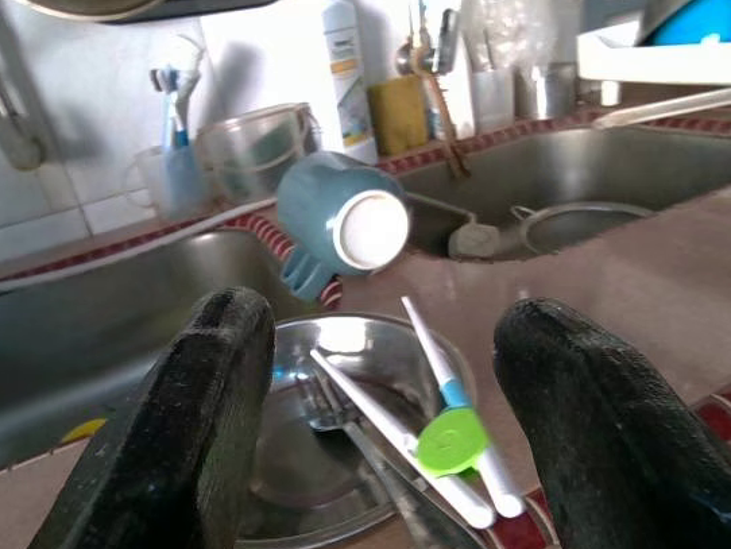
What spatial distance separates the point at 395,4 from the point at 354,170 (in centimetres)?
40.5

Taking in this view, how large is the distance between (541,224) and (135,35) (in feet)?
1.701

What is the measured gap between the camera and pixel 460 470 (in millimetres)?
168

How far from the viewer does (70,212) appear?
59.9cm

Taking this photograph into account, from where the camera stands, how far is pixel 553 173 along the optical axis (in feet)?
2.430

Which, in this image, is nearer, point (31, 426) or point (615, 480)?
point (615, 480)

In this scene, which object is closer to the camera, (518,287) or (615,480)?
(615,480)

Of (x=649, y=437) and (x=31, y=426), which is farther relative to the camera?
(x=31, y=426)

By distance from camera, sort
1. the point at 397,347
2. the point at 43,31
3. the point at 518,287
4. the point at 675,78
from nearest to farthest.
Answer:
the point at 397,347
the point at 518,287
the point at 43,31
the point at 675,78

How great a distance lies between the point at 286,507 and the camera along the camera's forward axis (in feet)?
0.711

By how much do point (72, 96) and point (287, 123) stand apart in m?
0.233

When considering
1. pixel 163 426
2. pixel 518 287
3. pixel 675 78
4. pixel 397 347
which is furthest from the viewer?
pixel 675 78

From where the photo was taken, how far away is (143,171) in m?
0.577

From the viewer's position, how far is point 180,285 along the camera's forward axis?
0.586m

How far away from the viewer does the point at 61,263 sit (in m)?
0.545

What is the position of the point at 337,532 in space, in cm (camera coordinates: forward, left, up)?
(18.5, 0.9, -8.8)

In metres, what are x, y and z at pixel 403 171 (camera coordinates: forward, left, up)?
(0.665, -0.047, 0.125)

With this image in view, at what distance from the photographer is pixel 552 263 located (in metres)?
0.361

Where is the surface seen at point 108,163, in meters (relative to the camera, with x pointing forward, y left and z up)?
(0.600, 0.289, 0.125)

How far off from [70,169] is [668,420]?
647mm

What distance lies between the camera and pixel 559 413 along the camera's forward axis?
8.2cm

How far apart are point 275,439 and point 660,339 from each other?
19.4 centimetres

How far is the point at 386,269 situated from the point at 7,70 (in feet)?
1.469
